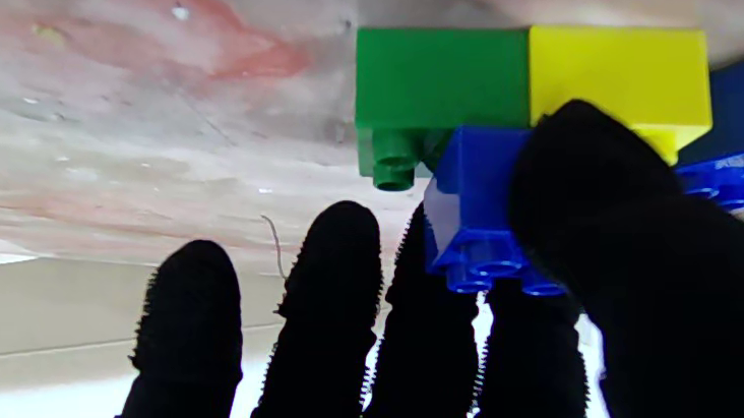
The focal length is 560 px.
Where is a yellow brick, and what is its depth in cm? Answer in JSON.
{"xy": [632, 70], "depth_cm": 10.3}
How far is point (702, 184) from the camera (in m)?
0.126
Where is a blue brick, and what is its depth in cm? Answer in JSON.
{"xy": [474, 253], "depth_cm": 10.2}
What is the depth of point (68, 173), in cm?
19.8
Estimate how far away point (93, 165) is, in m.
0.190
